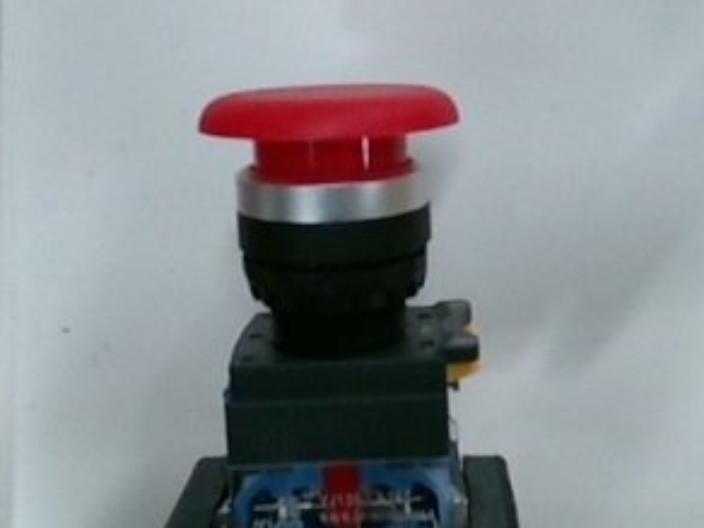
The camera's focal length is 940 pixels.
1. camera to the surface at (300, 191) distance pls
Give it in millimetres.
135 mm
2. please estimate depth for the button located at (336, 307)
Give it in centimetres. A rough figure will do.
14 cm
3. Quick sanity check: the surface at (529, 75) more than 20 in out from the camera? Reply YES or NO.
NO
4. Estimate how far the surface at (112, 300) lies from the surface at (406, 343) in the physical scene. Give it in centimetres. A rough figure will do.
9 cm
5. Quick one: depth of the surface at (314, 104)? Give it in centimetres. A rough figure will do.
13 cm
